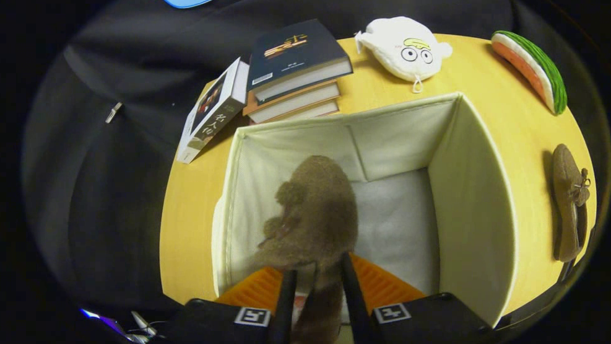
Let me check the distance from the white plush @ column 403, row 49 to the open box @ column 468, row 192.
Around 29.9 cm

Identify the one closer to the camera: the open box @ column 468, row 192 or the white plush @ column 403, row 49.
The open box

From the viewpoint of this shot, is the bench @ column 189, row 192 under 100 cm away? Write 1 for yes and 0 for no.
1

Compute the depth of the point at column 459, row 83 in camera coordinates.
Around 28.8 cm

